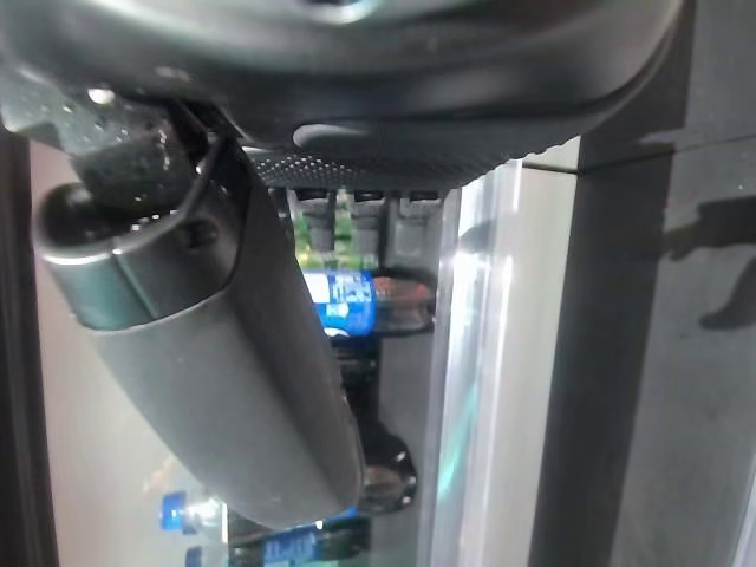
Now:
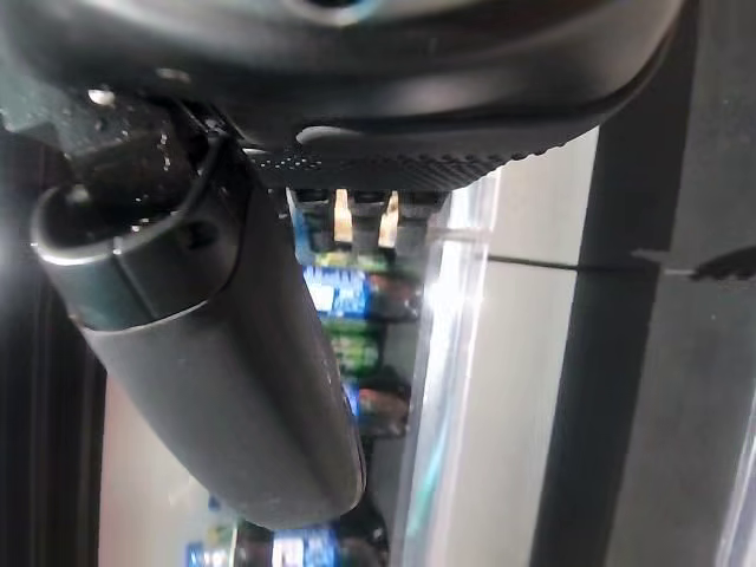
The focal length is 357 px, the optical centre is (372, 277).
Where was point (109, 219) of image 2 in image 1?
on the gripper
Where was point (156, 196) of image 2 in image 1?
on the gripper
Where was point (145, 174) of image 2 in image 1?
on the gripper
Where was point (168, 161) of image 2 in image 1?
on the gripper
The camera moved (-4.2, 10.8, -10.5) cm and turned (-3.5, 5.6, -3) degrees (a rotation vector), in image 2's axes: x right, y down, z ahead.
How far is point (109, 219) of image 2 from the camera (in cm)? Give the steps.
Match in image 1: it moves with the camera, so can't triangulate
Depth: about 5.6 cm
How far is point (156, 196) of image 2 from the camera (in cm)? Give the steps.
Match in image 1: it moves with the camera, so can't triangulate
Depth: about 5.5 cm
